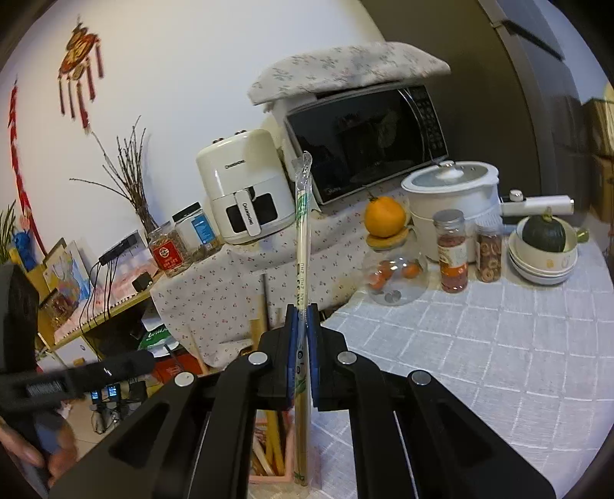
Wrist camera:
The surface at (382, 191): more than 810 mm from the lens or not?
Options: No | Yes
No
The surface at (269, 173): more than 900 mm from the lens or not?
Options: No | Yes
No
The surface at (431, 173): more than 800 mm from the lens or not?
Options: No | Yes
No
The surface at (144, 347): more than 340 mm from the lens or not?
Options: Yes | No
Yes
